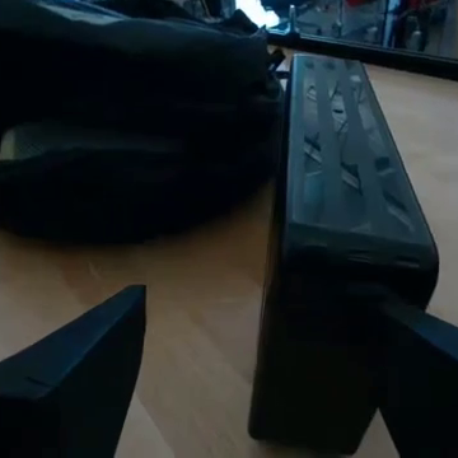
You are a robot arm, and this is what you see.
Input: What tool-frame translation puts the tip on the long black case at pixel (339, 229) in m?
Output: right: 0.021 metres; up: 0.021 metres; back: 0.003 metres
